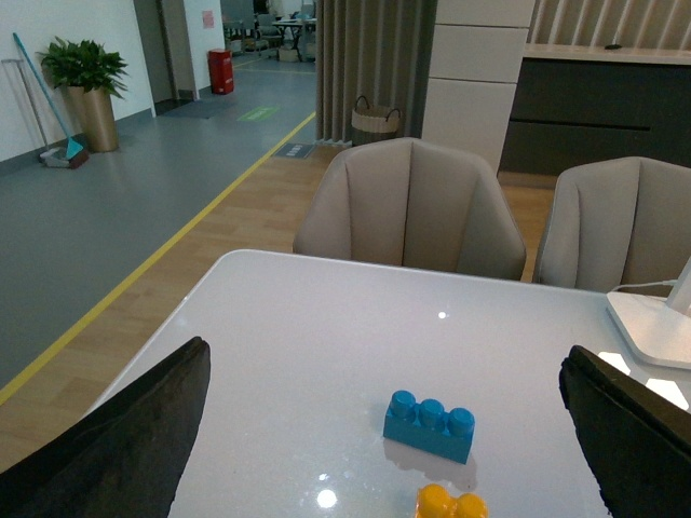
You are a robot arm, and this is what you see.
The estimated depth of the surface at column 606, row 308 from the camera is 74 centimetres.
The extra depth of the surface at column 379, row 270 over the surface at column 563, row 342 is 19 centimetres.
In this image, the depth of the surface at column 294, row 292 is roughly 76 centimetres.
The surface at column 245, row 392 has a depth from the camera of 55 centimetres.
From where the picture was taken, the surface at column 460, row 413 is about 45 centimetres away.
